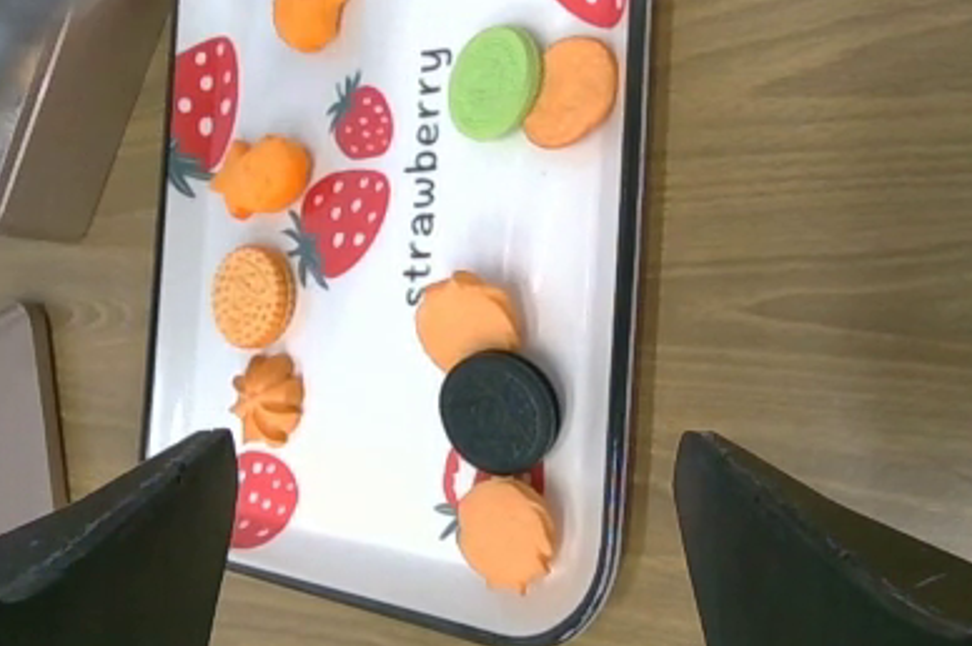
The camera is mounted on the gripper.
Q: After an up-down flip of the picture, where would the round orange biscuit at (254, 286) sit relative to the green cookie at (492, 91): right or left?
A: left
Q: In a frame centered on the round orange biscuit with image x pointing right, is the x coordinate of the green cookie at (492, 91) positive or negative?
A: positive
